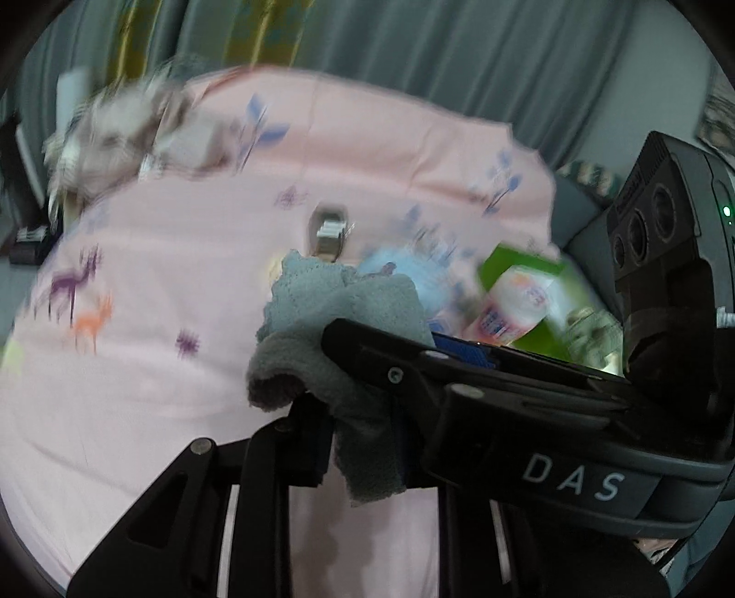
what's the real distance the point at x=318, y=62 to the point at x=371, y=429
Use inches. 41.1 inches
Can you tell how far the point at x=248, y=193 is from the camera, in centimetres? 39.8 centimetres
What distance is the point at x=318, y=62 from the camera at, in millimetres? 683 millimetres
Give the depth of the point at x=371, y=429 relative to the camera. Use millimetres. 94 millimetres
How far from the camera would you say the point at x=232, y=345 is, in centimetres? 23.6 centimetres
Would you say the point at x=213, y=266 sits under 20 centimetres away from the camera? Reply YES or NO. NO
